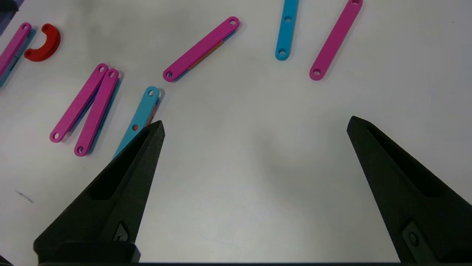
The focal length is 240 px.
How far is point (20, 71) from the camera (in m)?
0.386
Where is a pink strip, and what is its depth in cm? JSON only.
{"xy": [222, 31], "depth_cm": 32.4}
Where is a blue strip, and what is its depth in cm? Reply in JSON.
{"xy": [289, 27], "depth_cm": 31.4}
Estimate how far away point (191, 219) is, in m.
0.278
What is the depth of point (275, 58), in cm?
31.4
